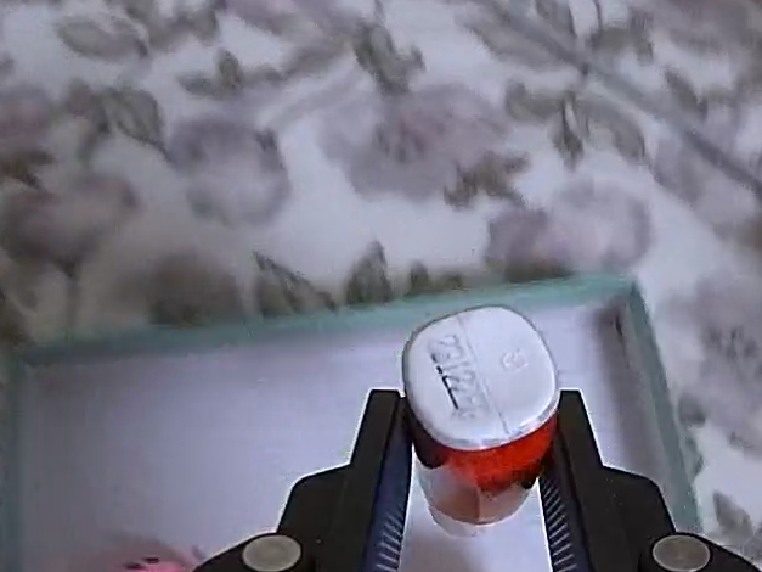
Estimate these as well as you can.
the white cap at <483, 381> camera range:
10cm.
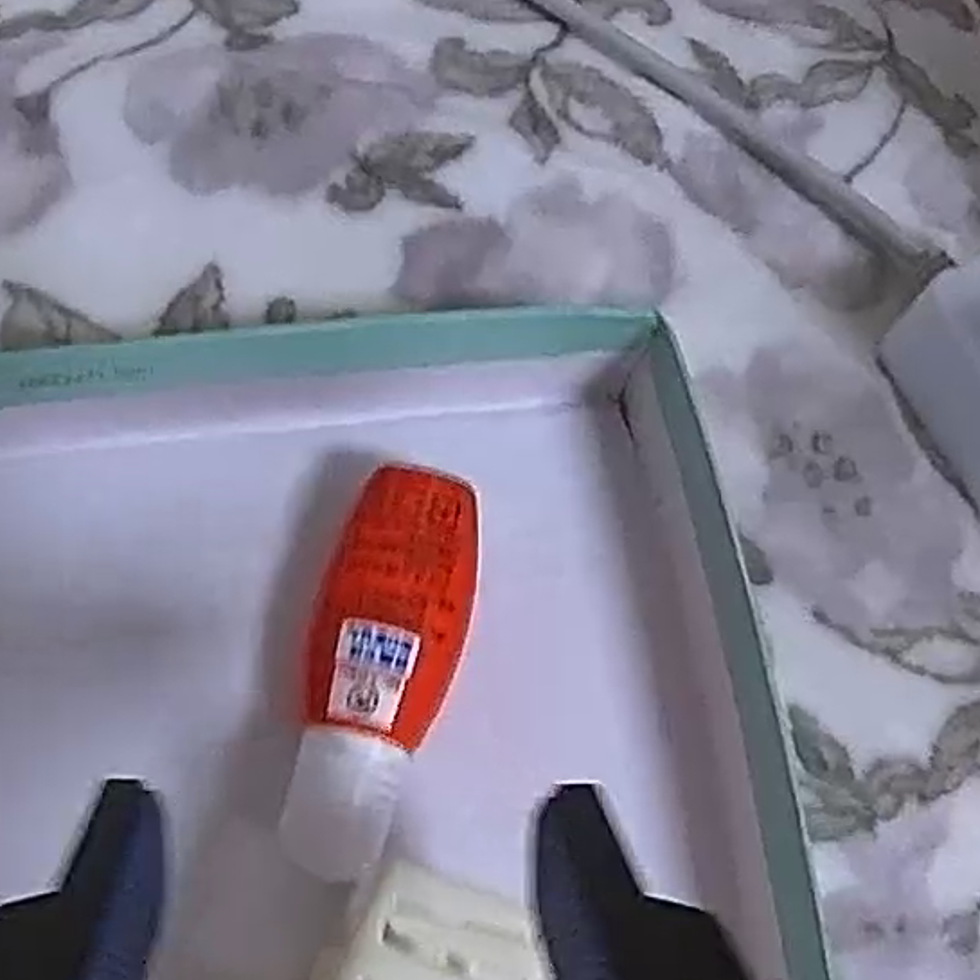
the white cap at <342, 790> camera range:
18cm.
